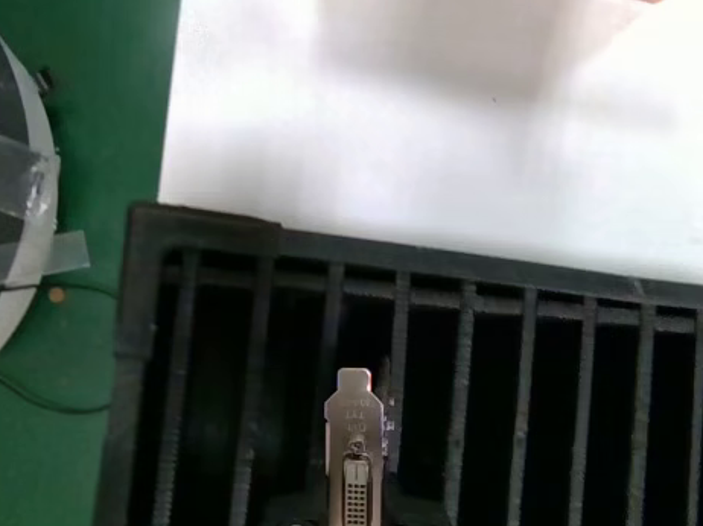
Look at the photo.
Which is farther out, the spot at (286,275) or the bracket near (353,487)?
The spot at (286,275)
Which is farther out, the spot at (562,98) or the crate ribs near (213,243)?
The spot at (562,98)
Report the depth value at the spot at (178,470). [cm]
29.9 cm
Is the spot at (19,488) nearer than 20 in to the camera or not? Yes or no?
No
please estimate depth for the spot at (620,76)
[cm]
52.7 cm
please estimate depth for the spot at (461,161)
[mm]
484 mm
